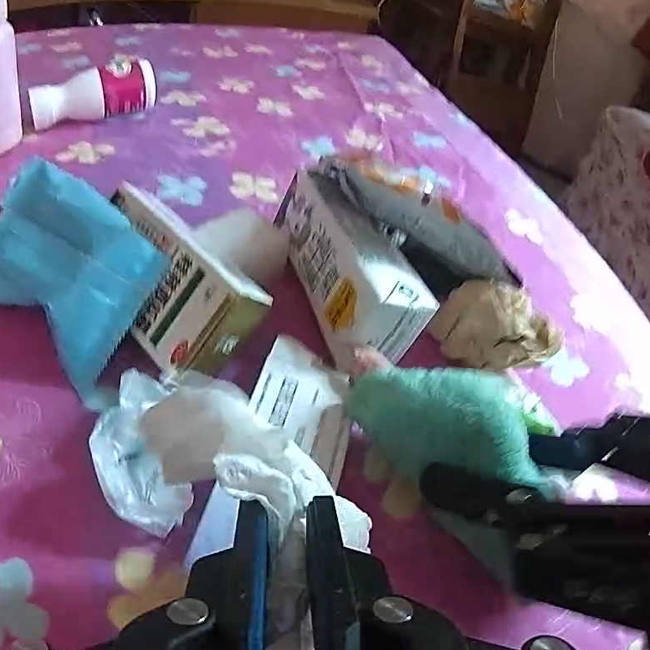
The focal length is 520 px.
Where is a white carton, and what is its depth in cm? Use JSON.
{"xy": [370, 299], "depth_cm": 22.1}
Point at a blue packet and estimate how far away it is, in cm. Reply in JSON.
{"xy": [58, 249], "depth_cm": 21.8}
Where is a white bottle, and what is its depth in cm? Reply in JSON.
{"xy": [119, 87], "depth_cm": 36.3}
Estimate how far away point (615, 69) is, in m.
1.204
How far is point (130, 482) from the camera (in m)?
0.177
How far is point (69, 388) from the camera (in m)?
0.225
